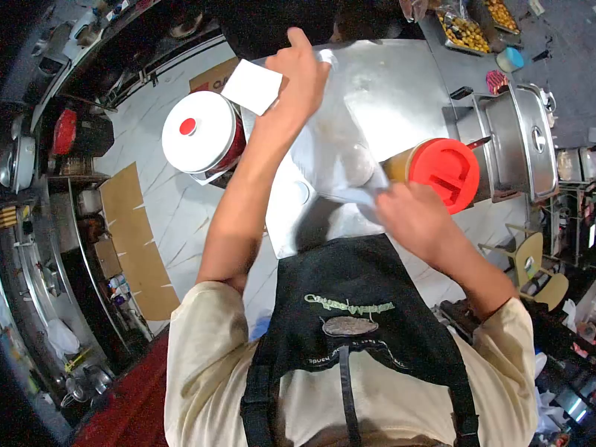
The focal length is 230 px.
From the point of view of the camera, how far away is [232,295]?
11.00 inches

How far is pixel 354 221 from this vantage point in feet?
2.111

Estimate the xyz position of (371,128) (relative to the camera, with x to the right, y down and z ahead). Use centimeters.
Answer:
(20.6, -27.5, 59.9)

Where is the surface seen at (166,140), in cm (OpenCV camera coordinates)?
(-44.0, -26.4, 62.8)

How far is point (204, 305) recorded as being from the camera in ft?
0.834

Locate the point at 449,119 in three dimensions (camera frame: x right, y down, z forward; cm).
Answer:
(49.5, -35.2, 58.5)

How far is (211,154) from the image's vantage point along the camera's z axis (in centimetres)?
61.7

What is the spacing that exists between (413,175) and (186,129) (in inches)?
24.32

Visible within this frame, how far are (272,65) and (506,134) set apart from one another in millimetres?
650

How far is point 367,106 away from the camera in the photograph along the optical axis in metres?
0.595

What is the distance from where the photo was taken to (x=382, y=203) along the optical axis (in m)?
0.267

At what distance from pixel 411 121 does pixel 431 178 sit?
312 mm

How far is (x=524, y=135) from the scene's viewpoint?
0.304 metres

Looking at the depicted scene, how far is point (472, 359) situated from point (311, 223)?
55.3cm

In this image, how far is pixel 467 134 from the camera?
0.571 m

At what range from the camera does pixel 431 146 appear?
367 millimetres
